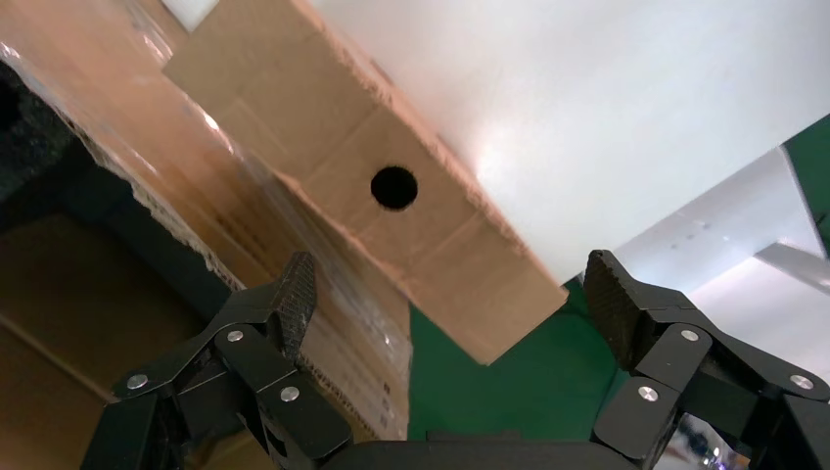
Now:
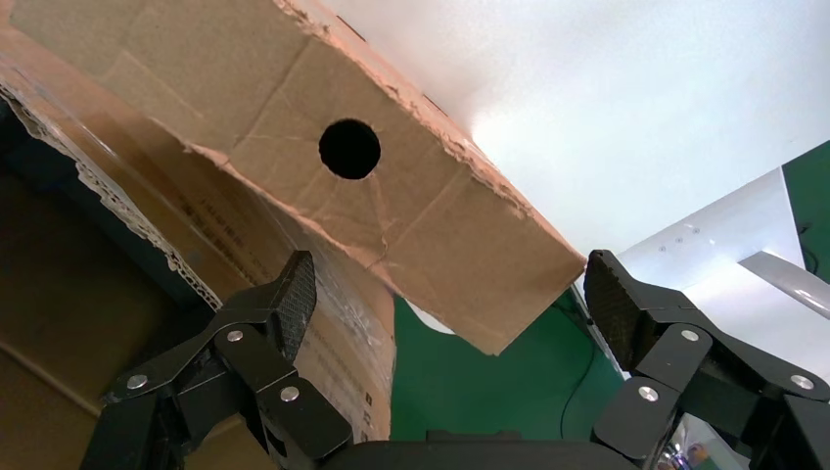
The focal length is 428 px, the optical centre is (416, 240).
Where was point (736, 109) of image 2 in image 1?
[716, 104]
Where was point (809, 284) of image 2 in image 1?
[828, 274]
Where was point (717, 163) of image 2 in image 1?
[704, 155]
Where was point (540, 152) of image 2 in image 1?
[533, 157]
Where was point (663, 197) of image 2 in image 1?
[655, 191]
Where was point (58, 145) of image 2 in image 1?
[118, 170]
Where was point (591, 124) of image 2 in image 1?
[579, 128]
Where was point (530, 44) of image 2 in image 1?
[514, 60]
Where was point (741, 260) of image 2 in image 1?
[756, 253]
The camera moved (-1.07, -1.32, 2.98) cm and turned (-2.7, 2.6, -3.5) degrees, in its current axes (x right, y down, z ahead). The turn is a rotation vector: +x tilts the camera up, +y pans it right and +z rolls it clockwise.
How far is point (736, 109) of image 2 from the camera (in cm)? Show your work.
Same point in image 1: (716, 104)
Lens distortion: small
Without the rotation = (716, 104) rotated by (2.7, -2.6, 3.5) degrees = (700, 104)
Shift in x = 700 - 736 = -36 px
Pixels from centre = 700 - 416 = 284 px
Depth = (focal length * move right - pixels from centre * move ahead) / shift = (428 * (-1.07) - 284 * 2.98) / (-36) = (-457.96 - 846.32) / (-36) = -1304.28 / (-36) = 36.2 cm
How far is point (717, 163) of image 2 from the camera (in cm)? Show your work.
Same point in image 1: (704, 155)
Lens distortion: small
Without the rotation = (704, 155) rotated by (2.7, -2.6, 3.5) degrees = (684, 154)
Shift in x = 684 - 717 = -33 px
Pixels from centre = 684 - 416 = 268 px
Depth = (focal length * move right - pixels from centre * move ahead) / shift = (428 * (-1.07) - 268 * 2.98) / (-33) = (-457.96 - 798.64) / (-33) = -1256.6 / (-33) = 38.1 cm
